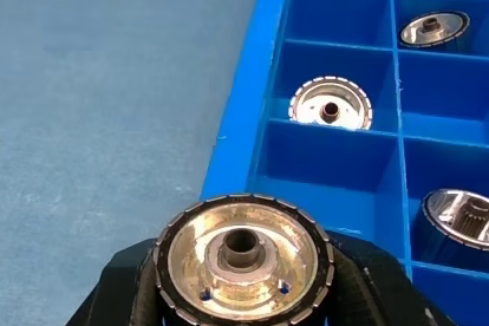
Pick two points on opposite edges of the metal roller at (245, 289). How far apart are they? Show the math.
True size ~ 3.2 cm
Edge pixels: (158, 289), (327, 289)
Apparent size = 327 - 158 = 169 px
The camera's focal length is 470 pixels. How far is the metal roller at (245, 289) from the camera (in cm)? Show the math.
Depth = focal length * true size / apparent size = 470 * 3.2 / 169 = 8.9 cm
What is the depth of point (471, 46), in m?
0.240
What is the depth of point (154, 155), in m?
0.229
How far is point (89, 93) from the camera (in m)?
0.259
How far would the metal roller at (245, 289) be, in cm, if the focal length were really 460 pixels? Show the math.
Depth = focal length * true size / apparent size = 460 * 3.2 / 169 = 8.7 cm
